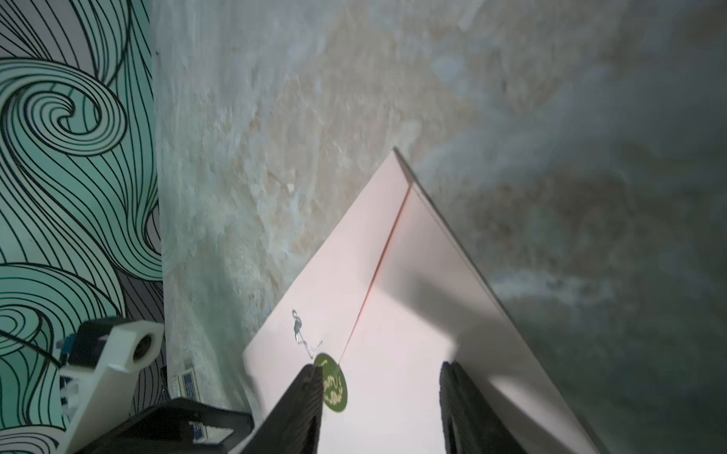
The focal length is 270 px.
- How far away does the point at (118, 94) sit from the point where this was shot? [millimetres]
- Roughly 422 millimetres.
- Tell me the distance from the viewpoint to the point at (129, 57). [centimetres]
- Roughly 41.7 centimetres.
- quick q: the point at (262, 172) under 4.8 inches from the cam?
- Nope.
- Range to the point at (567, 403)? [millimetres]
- Roughly 73 millimetres.
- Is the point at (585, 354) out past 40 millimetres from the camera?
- Yep.
